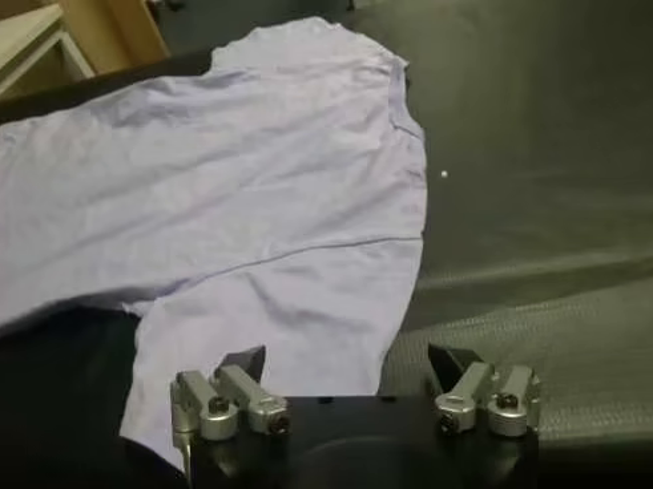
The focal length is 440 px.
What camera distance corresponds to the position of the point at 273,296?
0.970 ft

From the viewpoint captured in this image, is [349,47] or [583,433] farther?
[349,47]

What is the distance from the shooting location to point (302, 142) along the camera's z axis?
422 mm

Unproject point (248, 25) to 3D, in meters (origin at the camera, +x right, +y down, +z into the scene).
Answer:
(-0.573, -1.599, 3.219)

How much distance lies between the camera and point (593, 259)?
0.27m

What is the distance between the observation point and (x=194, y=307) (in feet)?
1.00

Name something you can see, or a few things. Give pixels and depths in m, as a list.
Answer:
- shirt [232, 199]: 0.384 m

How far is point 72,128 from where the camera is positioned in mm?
569

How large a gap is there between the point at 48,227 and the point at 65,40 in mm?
1064

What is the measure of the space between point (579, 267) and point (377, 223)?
13.5 cm

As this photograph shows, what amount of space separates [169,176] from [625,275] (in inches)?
15.13

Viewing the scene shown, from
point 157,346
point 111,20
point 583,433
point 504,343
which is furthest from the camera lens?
point 111,20

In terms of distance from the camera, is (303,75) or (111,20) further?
(111,20)

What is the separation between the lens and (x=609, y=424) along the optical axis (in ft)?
0.67

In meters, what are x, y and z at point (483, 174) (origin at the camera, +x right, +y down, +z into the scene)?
(0.122, -0.054, 0.341)

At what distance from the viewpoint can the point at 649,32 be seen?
1.395ft

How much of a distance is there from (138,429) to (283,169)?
240mm

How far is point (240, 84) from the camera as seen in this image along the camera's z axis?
541 millimetres
